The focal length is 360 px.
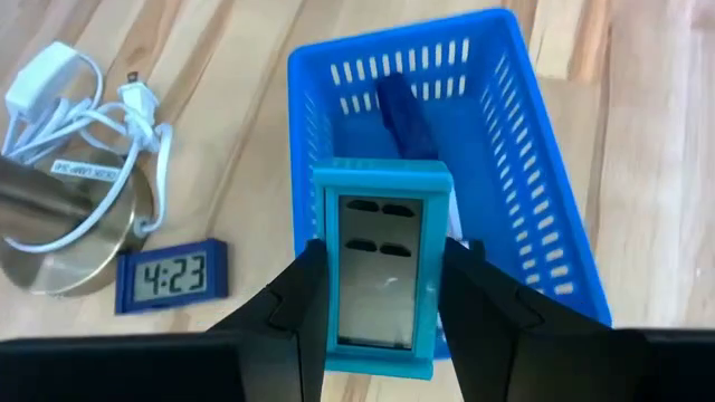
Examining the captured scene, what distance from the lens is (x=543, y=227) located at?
158 millimetres

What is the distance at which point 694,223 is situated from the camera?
0.184m

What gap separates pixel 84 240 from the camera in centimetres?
21.6

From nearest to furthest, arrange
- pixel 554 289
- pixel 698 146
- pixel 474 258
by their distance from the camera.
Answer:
pixel 474 258
pixel 554 289
pixel 698 146

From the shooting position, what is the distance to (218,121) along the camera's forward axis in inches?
9.96

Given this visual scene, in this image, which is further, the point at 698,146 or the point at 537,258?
the point at 698,146

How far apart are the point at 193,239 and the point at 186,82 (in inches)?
4.83

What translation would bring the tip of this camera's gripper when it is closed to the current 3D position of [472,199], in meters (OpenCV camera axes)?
(0.054, -0.019, 0.094)

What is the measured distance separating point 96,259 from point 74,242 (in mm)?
17

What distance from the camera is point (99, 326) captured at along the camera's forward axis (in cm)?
22.0

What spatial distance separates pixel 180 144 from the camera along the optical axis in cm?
25.2

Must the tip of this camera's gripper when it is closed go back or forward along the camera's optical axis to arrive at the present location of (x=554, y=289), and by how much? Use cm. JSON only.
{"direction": "forward", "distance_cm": 4.3}

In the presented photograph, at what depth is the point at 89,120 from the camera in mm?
238

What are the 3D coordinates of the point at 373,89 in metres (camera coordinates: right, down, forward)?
(0.009, -0.064, 0.209)

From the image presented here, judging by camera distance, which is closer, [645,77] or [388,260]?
[388,260]

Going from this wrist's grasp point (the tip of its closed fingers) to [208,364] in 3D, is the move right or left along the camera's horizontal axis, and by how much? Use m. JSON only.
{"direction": "left", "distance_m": 0.025}

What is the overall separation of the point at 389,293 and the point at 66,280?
0.714 feet

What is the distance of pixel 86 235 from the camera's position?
8.53 inches

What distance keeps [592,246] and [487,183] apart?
6.2 cm

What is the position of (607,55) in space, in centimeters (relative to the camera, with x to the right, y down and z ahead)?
(15.4, -9.0, 22.2)

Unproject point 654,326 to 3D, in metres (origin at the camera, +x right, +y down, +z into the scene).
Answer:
(0.147, 0.063, 0.178)

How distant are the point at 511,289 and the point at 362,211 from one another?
0.126ft

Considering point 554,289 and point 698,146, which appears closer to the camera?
point 554,289

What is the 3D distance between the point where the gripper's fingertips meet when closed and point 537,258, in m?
0.091

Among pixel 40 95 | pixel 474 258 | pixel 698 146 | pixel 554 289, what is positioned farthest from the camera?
pixel 40 95

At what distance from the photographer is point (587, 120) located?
21.1 cm
